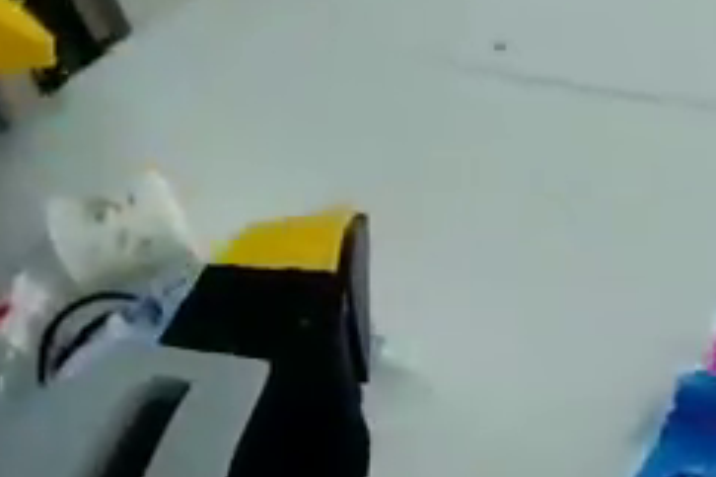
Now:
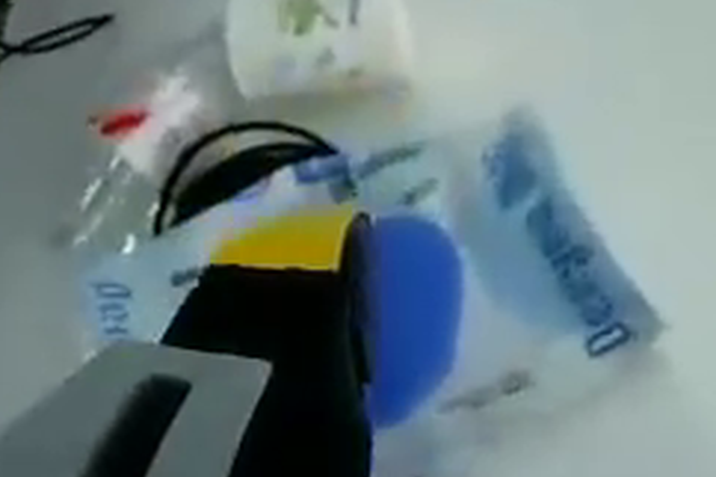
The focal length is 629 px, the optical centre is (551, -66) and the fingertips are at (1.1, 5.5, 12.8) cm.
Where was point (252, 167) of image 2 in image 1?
[95, 329]
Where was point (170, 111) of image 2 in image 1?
[27, 301]
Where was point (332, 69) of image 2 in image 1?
[129, 243]
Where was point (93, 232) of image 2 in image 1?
out of view
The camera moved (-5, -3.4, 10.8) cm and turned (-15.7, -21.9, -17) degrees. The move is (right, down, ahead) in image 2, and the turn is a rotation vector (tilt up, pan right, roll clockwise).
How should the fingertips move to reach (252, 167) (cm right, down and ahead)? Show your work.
Same point in image 1: (95, 329)
Lens distortion: too large to triangulate
Depth ≈ 25.6 cm
Right of the camera ≈ -14.0 cm
Down from the camera ≈ 10.9 cm
Offset = (right, down, depth) - fingertips = (-14.0, 10.9, 25.6) - (1.1, 5.5, 12.8) = (-15.1, 5.4, 12.8) cm
Would closing now pinch that exact spot? no
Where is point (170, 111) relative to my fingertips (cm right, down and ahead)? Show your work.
Same point in image 1: (27, 301)
Lens distortion: too large to triangulate
Depth ≈ 24.6 cm
Right of the camera ≈ -17.8 cm
Down from the camera ≈ 8.3 cm
Offset = (right, down, depth) - fingertips = (-17.8, 8.3, 24.6) - (1.1, 5.5, 12.8) = (-18.9, 2.8, 11.8) cm
Would closing now pinch that exact spot? no
